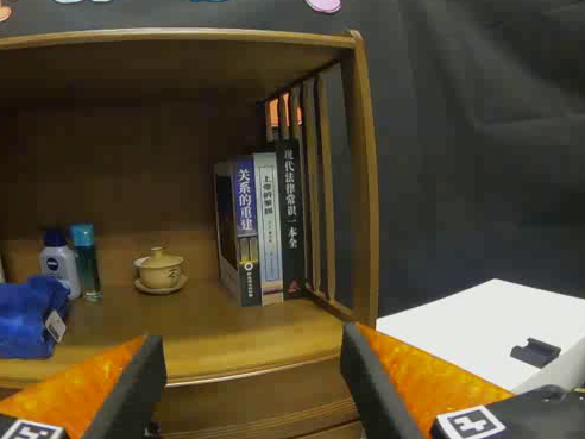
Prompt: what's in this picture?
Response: a gripper's two orange-padded fingers in front of a shelf that holds some books, a lidded cup, a couple of bottles and something blue, with dark fabric behind.

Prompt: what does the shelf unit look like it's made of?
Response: it looks like it's made of wood.

Prompt: Which would the camera see as farther away: the point at pixel (x=237, y=344) or the point at pixel (x=249, y=403)?
Response: The point at pixel (x=237, y=344)

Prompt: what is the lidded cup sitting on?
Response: a small saucer on the shelf

Prompt: Kindly provide the distance between point (x=466, y=342) and the point at pixel (x=237, y=344). Use cm.
Response: 44.1 centimetres

